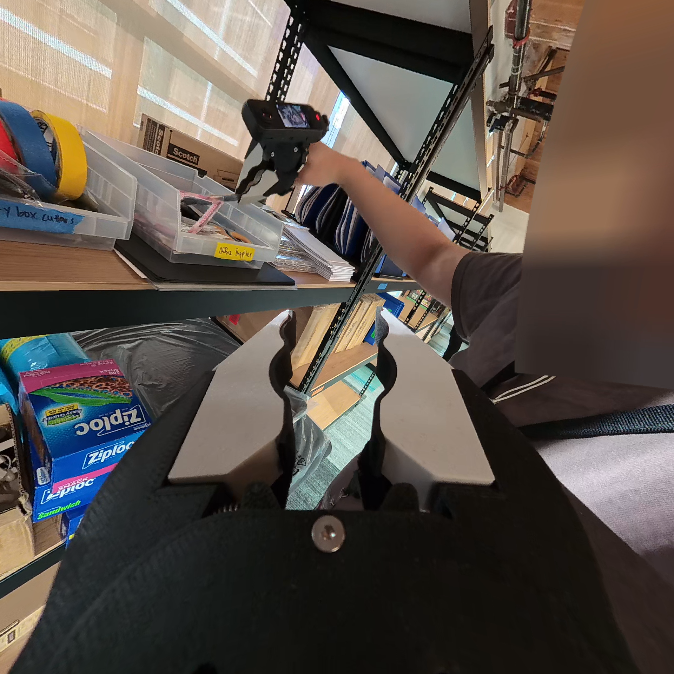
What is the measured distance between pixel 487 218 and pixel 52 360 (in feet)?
8.837

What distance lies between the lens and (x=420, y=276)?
1.717 ft

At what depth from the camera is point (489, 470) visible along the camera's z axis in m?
0.064

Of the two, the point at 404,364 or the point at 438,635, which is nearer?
the point at 438,635

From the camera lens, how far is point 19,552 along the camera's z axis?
0.438 metres

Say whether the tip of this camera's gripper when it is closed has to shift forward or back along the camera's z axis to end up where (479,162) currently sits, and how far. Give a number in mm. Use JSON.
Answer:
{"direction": "forward", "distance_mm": 1050}

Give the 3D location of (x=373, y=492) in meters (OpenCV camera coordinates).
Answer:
(0.035, 0.147, 0.268)

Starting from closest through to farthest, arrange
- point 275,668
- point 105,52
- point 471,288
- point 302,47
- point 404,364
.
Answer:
point 275,668, point 404,364, point 471,288, point 105,52, point 302,47

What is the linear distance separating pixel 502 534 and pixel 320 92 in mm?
1504

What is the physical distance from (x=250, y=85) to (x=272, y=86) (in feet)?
0.269

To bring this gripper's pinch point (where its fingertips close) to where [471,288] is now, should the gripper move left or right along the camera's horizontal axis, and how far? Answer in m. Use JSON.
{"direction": "right", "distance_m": 0.202}

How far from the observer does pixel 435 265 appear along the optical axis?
0.489 metres

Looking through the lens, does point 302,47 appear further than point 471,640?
Yes

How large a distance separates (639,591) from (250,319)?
1.212m

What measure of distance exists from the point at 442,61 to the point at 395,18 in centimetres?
17.9

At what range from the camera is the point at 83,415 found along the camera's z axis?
0.444 m

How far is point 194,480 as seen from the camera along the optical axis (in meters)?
0.063

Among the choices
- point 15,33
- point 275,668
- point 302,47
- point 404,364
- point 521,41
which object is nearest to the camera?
point 275,668

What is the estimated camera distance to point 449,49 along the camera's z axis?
705 millimetres

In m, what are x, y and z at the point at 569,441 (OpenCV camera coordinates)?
(0.195, 0.088, 0.238)

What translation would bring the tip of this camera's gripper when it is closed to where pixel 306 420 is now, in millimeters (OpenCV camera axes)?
(-109, 317, 872)

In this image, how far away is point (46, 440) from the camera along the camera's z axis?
15.63 inches

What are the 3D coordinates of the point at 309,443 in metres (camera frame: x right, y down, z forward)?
(-0.093, 0.361, 0.958)

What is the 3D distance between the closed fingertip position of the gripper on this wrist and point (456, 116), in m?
0.881

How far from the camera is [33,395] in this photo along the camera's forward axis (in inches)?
17.33

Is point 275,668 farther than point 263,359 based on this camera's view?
No

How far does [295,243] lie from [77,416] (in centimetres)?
59.3
